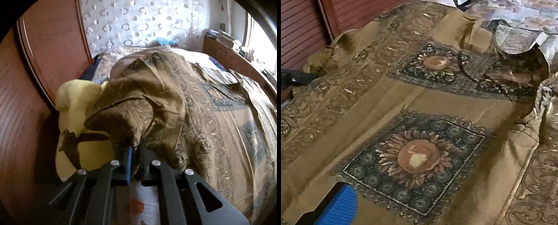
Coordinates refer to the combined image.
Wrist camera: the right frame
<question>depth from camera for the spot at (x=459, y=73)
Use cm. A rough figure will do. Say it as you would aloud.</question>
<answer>thirty-two centimetres</answer>
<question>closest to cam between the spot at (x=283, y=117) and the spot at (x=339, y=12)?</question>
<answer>the spot at (x=283, y=117)</answer>
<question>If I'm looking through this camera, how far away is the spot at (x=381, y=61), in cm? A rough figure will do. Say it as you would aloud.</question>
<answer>thirty-six centimetres</answer>
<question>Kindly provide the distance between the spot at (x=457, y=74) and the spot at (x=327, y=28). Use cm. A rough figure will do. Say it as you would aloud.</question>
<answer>sixty-eight centimetres</answer>
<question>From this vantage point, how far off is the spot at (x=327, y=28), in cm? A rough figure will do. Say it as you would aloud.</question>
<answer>eighty-three centimetres</answer>
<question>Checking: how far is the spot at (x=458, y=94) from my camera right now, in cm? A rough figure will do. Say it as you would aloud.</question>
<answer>twenty-nine centimetres</answer>
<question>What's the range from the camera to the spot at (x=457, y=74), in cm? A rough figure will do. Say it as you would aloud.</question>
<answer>thirty-two centimetres</answer>
